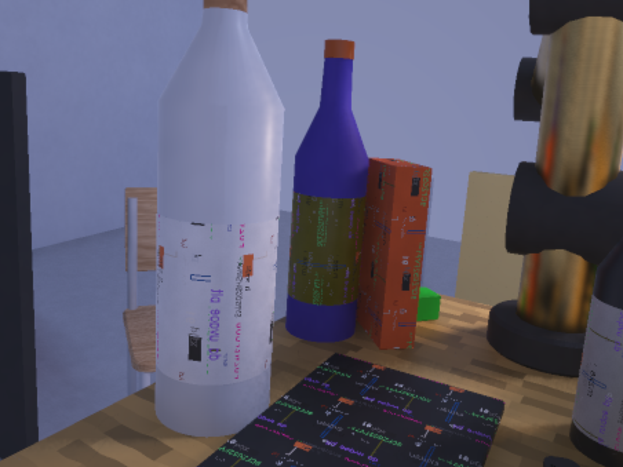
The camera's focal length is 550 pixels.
[INFO] the bottle at (217, 226) depth value: 14 in.
[INFO] sensor-to-box at (393, 251) distance: 21 in.
[INFO] lens-to-surface at (266, 404) distance: 17 in.
[INFO] the bottle at (217, 226)–the box at (393, 251) distance: 9 in.
